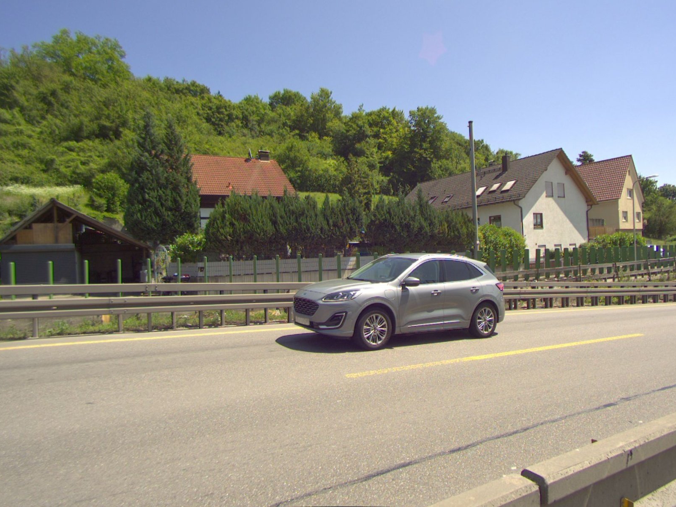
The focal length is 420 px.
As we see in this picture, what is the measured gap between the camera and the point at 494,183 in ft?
124

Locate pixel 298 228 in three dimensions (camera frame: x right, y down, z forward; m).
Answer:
(-1.85, -1.14, 19.81)

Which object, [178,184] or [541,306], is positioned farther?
[178,184]

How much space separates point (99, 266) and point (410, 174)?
49685mm

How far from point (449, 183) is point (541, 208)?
10744 mm

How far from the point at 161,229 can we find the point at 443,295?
699 inches

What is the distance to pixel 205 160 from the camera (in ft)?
110

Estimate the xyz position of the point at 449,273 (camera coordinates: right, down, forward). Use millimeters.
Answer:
(2271, 382, 8429)

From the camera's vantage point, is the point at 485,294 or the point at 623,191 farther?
the point at 623,191

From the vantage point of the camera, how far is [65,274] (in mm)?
21163

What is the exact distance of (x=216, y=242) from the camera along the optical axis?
60.7 feet

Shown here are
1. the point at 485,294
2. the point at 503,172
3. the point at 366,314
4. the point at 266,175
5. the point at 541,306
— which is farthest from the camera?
the point at 503,172

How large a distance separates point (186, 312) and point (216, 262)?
875 centimetres

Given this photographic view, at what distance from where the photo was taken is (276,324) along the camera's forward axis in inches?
360

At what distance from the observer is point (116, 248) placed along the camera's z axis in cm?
2714

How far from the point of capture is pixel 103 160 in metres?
44.0

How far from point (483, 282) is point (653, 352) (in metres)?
2.96

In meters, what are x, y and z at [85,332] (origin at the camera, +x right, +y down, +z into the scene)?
(-4.64, 1.40, 7.75)

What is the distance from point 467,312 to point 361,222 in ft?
47.3

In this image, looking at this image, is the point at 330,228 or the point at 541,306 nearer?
the point at 541,306

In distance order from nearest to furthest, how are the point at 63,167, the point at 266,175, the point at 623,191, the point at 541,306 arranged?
the point at 541,306 → the point at 266,175 → the point at 63,167 → the point at 623,191

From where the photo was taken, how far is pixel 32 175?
4020 cm

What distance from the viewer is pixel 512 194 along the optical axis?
34.4 m
